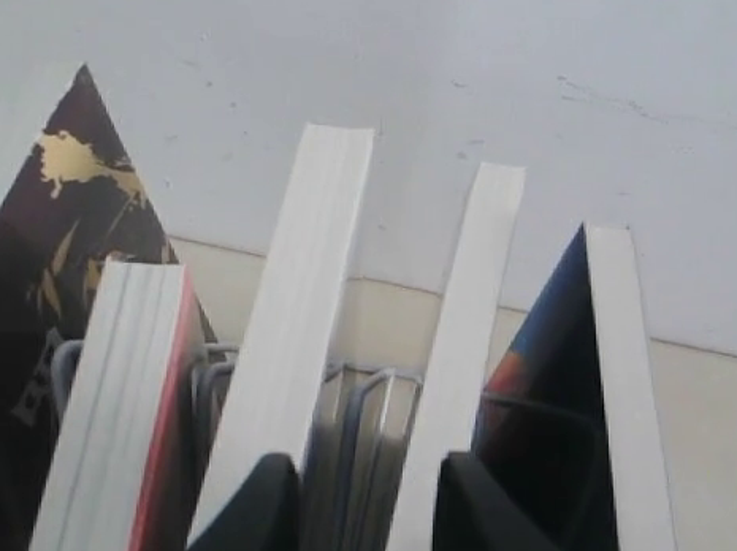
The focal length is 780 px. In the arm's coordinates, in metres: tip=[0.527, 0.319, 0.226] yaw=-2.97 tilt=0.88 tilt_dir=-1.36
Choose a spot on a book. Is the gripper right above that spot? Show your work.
Book: at (2, 287)
Where the gripper would land: (374, 546)
Gap right in the picture ≈ -0.088 m
Gap up in the picture ≈ 0.064 m
Picture right, in the arm's axes = (cos(yaw), sin(yaw)) = (cos(-2.97), sin(-2.97)) = (-0.985, -0.171)
Picture up, in the arm's axes = (-sin(yaw), cos(yaw)) = (0.171, -0.985)
Move = gap right × picture right + gap up × picture up = -0.088 × (-0.985, -0.171) + 0.064 × (0.171, -0.985) = (0.098, -0.048) m
New position = tip + move = (0.527, 0.319) + (0.098, -0.048) = (0.625, 0.271) m
Distance to move = √(0.098² + (-0.048)²) = 0.109 m
Lined up (within 0.02 m)? 0.109 ≥ 0.02, so no
